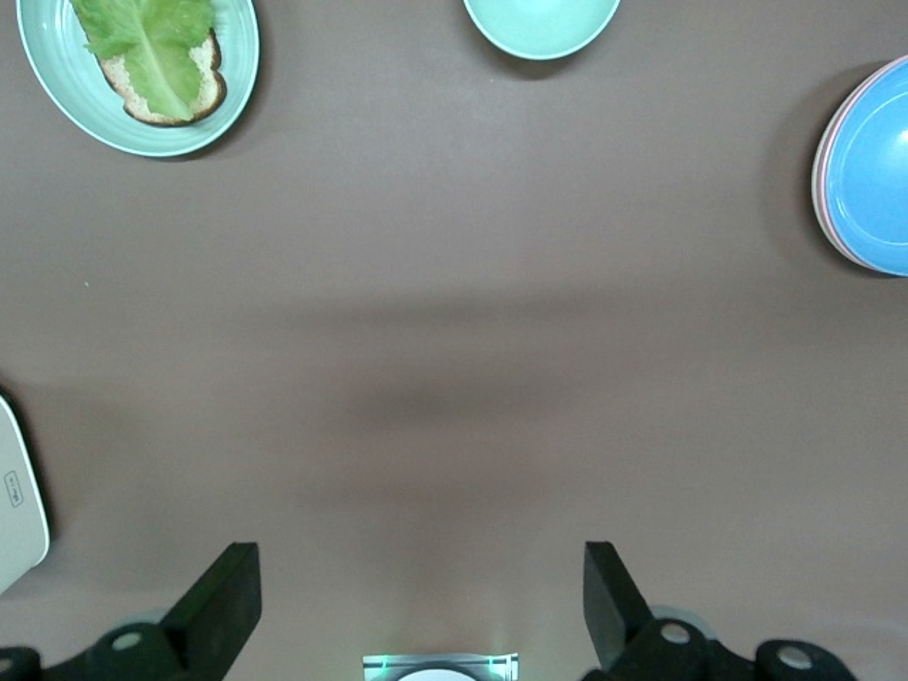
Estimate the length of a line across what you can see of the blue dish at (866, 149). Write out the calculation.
Actual span: about 15.9 cm
Opposite edges: (863, 84), (863, 263)
Apparent span = 263 - 84 = 179 px
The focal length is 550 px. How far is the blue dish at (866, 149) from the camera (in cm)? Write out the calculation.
Depth = focal length * actual span / apparent span = 550 * 15.9 / 179 = 48.9 cm
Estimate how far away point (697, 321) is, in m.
0.563
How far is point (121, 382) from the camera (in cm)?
57.3
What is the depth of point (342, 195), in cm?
52.3
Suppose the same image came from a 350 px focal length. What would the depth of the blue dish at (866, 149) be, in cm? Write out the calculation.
Depth = focal length * actual span / apparent span = 350 * 15.9 / 179 = 31.1 cm
